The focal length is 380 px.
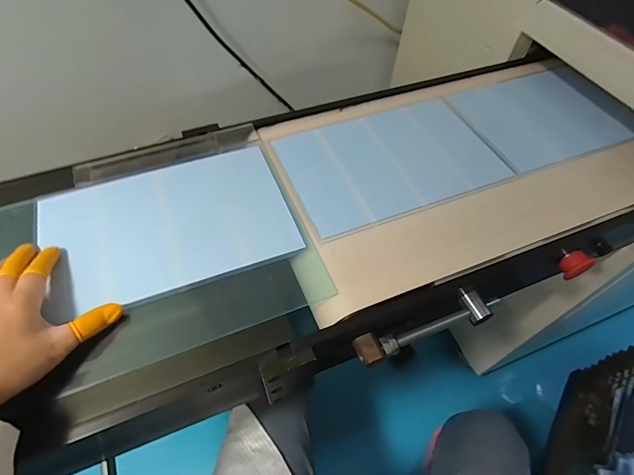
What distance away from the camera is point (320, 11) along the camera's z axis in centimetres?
81.6

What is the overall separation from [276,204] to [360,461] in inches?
36.80

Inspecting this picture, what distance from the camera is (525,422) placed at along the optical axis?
1.097 meters

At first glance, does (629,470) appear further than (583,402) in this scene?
No

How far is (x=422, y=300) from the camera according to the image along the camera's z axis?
0.437 meters

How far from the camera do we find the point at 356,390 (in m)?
1.142

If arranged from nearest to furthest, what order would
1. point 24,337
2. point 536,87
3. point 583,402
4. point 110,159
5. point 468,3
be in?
point 24,337 < point 110,159 < point 536,87 < point 468,3 < point 583,402

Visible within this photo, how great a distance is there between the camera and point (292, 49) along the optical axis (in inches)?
33.32

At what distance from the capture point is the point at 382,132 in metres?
0.514

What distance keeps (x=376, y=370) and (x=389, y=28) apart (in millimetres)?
920

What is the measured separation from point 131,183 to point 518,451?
642 millimetres

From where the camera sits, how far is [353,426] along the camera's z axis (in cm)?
111.5

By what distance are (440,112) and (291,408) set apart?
1.590ft

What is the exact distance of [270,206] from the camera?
44.3cm

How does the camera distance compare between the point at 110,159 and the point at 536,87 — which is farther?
the point at 536,87

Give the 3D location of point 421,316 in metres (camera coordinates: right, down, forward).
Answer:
(0.119, 0.091, 0.440)

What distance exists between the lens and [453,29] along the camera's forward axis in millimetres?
707

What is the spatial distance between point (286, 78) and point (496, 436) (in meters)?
0.798

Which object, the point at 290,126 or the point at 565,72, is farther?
the point at 565,72

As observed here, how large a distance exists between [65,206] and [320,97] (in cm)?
65.4

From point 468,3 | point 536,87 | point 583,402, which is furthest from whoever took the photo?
point 583,402

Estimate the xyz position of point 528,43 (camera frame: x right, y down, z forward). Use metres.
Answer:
(0.339, -0.312, 0.621)

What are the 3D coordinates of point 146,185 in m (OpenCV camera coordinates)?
(-0.208, -0.063, 0.459)
